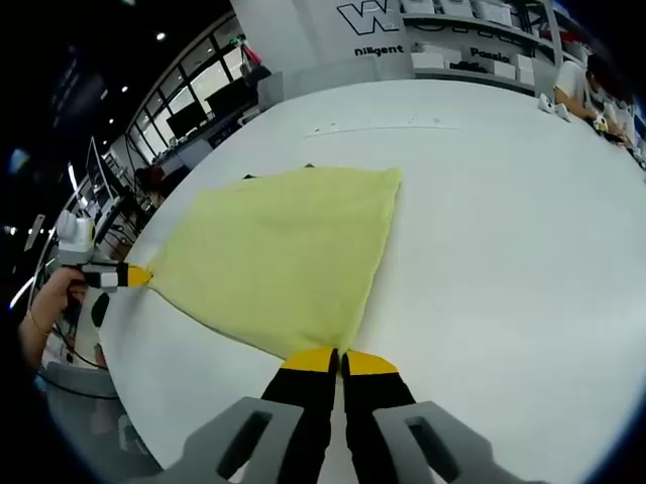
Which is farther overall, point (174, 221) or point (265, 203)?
point (174, 221)

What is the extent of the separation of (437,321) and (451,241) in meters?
0.07

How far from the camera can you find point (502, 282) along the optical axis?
11.7cm

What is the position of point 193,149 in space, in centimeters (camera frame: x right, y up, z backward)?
(-145.7, 106.7, -166.3)

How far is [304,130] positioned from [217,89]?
3869 millimetres

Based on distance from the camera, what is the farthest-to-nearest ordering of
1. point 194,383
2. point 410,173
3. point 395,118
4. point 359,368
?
point 395,118 → point 410,173 → point 194,383 → point 359,368

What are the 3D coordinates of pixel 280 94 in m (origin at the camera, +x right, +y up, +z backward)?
(-0.519, 1.525, -1.587)

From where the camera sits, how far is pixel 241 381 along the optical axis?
126 mm

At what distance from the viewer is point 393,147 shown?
25.8 cm

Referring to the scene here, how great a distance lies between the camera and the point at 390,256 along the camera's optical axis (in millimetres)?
158

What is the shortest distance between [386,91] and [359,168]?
49.6 cm

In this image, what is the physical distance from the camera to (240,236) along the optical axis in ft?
0.71

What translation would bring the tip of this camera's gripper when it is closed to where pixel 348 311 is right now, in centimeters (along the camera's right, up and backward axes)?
(-0.2, 1.8, -0.5)

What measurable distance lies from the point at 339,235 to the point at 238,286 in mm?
99

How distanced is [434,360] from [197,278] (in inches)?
9.23

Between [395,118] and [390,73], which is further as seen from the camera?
[390,73]

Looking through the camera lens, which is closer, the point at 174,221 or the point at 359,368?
the point at 359,368

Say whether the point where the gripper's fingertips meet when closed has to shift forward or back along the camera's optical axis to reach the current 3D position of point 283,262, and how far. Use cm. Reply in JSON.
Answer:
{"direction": "forward", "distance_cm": 4.6}

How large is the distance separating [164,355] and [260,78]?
2.63 metres

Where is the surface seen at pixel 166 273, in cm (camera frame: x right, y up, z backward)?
(-23.7, -3.0, -23.1)

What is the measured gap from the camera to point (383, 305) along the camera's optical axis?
0.14 meters

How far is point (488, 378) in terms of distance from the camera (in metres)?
0.09

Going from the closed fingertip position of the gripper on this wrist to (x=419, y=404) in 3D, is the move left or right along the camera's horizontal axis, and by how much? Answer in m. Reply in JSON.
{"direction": "right", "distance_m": 0.018}

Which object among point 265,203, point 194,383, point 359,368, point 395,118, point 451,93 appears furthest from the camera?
point 451,93

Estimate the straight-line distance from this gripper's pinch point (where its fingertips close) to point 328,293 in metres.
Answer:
0.04

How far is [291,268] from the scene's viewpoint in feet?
0.55

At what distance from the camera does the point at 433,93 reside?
42.3 centimetres
